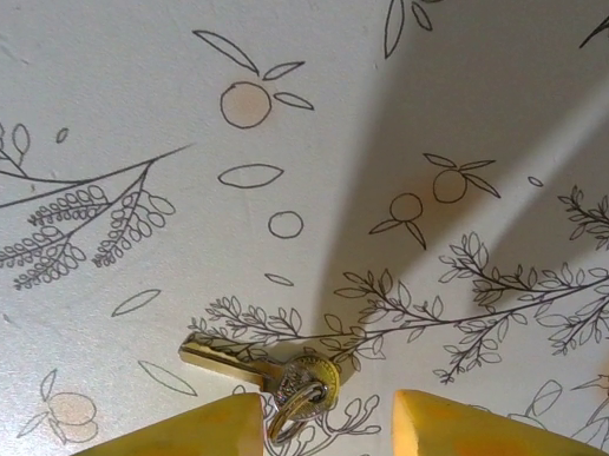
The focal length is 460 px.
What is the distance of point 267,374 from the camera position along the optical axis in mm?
97

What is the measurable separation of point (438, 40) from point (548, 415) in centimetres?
8.8

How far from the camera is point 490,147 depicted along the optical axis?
0.084m

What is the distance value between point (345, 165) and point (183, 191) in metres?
0.030

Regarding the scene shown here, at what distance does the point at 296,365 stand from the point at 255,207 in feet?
0.116

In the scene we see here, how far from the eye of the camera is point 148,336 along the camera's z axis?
93 millimetres

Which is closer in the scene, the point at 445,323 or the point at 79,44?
the point at 79,44

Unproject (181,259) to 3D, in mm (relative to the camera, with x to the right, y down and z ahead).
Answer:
(-23, 6, 88)

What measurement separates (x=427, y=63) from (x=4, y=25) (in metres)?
0.068

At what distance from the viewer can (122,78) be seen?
77mm

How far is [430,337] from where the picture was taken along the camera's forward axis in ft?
0.317

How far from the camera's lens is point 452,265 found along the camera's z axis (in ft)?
0.300

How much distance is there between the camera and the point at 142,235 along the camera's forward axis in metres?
0.086

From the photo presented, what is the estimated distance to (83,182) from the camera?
83 millimetres

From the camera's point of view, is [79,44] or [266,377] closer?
[79,44]

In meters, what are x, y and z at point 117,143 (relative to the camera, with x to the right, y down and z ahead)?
(-0.032, -0.015, 0.081)

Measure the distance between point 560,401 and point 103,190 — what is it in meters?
0.109

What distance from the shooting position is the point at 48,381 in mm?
95

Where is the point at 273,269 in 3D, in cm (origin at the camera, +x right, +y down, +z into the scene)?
(-0.6, 0.8, 9.0)
